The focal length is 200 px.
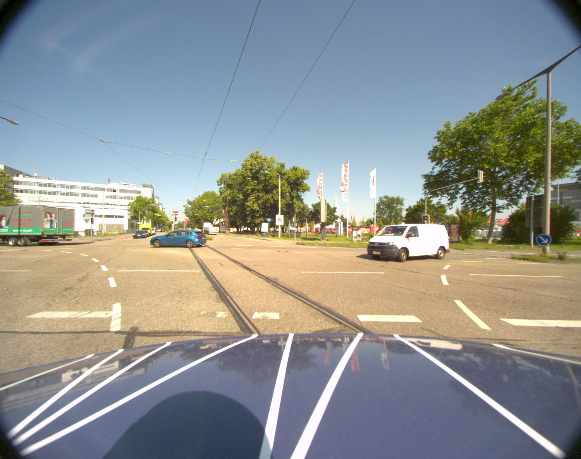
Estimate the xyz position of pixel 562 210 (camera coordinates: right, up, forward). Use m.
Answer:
(32.64, 2.52, 24.58)

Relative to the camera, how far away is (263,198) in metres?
54.0

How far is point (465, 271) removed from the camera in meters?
9.07

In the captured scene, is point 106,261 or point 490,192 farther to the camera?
point 490,192

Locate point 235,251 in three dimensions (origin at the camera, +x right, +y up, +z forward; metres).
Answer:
(-4.20, -1.46, 15.17)

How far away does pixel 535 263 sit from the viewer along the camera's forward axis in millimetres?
10388

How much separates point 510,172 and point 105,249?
1344 inches

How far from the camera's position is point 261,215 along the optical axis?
53.9 m

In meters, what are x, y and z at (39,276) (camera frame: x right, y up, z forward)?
(-8.83, -1.56, 7.13)

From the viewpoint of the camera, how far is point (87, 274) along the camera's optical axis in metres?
7.46

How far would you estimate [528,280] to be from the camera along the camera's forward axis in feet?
24.6

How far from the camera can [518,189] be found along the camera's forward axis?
20.3 metres

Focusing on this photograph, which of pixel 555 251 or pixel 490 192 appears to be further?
pixel 490 192

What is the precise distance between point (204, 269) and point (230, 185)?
6945cm

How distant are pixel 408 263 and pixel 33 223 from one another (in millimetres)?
30533

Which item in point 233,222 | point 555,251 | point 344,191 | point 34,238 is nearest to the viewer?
point 555,251

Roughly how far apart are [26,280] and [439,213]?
41.0 metres

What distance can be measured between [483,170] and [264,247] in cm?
2108

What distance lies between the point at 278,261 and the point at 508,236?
32.9m

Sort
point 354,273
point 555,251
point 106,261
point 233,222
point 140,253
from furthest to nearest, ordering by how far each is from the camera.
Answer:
1. point 233,222
2. point 555,251
3. point 140,253
4. point 106,261
5. point 354,273

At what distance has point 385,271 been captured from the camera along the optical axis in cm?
890

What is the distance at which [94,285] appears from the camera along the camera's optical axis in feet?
19.7

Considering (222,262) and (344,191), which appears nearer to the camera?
(222,262)
